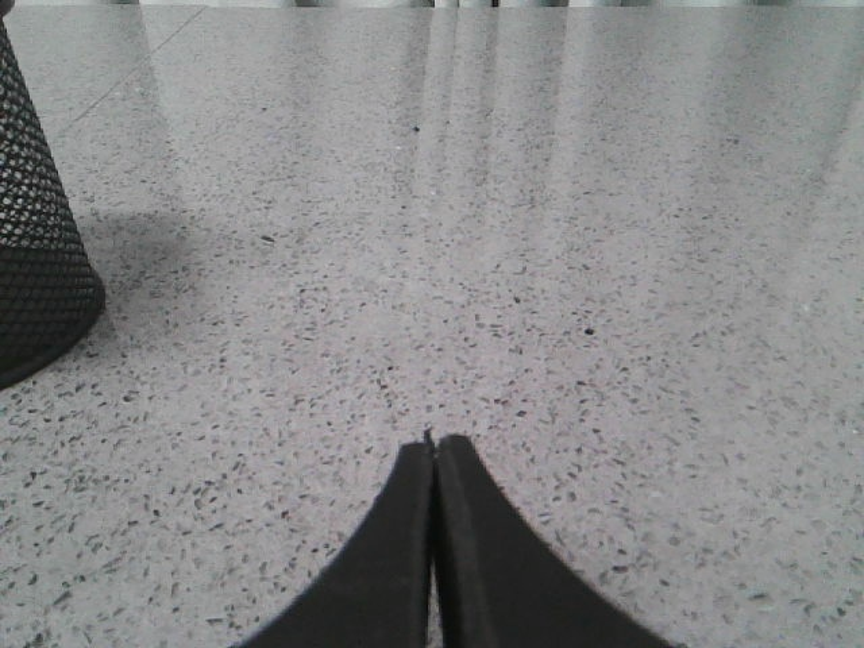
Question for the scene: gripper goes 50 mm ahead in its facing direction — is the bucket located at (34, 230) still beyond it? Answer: Yes.
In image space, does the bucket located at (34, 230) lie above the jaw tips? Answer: Yes.
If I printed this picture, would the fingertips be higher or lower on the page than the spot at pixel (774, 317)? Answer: Lower.
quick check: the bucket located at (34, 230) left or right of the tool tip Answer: Left.
